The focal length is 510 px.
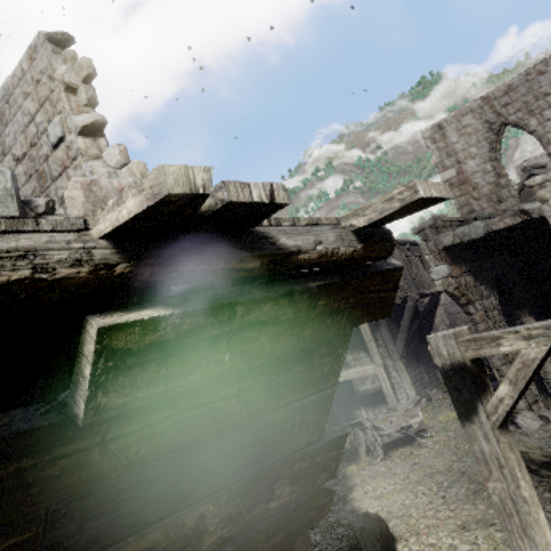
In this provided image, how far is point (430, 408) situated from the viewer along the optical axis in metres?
26.0

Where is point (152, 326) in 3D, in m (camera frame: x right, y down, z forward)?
(-0.57, 0.23, 2.32)

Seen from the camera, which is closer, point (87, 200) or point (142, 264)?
point (142, 264)

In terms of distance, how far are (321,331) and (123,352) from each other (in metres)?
1.80

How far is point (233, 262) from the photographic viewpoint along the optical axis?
2726 mm

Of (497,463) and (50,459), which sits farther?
(497,463)

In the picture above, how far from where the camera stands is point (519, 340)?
5.00 m

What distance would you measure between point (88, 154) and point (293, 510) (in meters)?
4.91

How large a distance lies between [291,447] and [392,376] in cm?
2478

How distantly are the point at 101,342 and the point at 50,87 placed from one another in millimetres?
6370

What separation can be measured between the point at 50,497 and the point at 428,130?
23.1 metres

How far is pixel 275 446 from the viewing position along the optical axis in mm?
3943

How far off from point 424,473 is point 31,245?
56.4ft

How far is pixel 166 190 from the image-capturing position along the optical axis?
1.79 m

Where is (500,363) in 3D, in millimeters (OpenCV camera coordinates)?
(6625, 2517, 17517)

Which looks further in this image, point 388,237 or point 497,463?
point 497,463

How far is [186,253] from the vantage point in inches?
96.9

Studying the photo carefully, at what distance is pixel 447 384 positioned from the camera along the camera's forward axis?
554 centimetres

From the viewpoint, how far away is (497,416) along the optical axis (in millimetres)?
5289

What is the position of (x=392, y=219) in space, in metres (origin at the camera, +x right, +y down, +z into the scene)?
(0.79, -0.41, 3.77)

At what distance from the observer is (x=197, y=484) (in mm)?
3347

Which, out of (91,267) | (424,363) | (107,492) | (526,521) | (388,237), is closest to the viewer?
(91,267)

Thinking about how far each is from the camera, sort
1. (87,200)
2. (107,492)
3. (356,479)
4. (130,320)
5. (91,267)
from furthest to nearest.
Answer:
(356,479) → (87,200) → (107,492) → (130,320) → (91,267)
